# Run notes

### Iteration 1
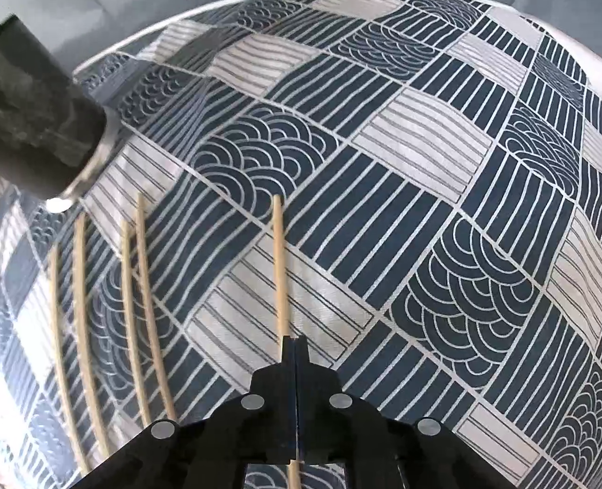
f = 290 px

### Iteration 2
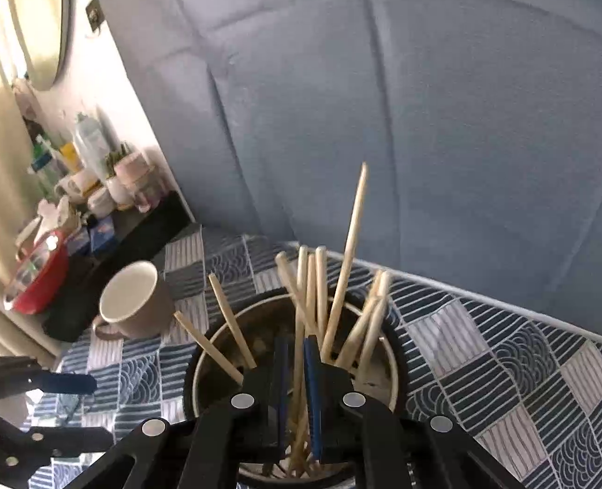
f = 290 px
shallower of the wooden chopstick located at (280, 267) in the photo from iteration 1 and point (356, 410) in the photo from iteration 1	point (356, 410) in the photo from iteration 1
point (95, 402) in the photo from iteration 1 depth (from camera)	139 millimeters
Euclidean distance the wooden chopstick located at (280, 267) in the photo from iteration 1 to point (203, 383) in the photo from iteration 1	78 millimeters
